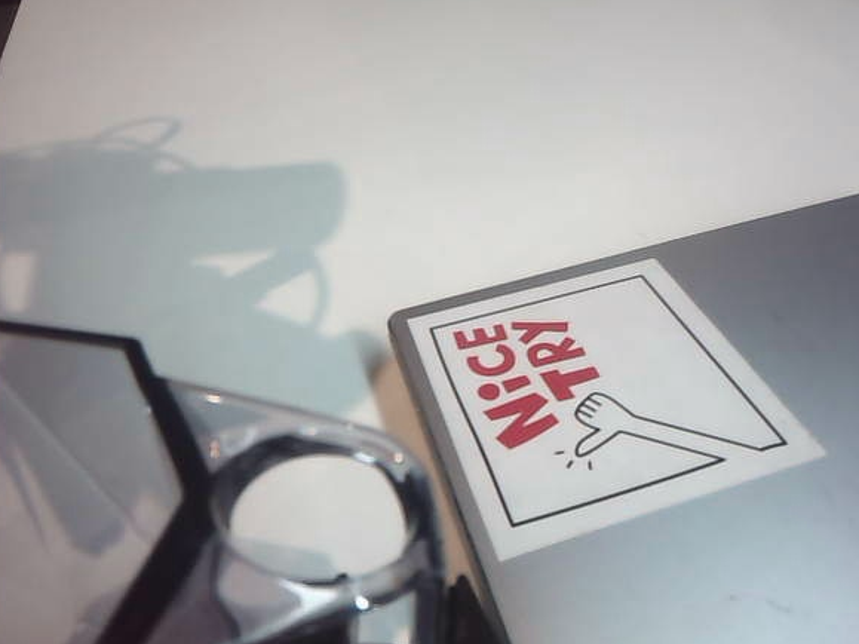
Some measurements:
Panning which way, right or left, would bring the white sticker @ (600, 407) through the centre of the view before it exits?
right

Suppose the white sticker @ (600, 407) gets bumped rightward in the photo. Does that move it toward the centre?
no

